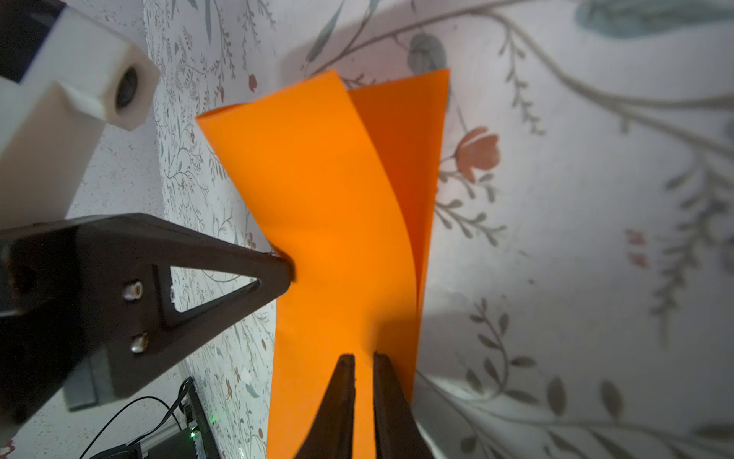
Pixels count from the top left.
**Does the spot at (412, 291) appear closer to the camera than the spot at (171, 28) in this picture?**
Yep.

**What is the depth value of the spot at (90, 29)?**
91 mm.

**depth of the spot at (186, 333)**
116 mm.

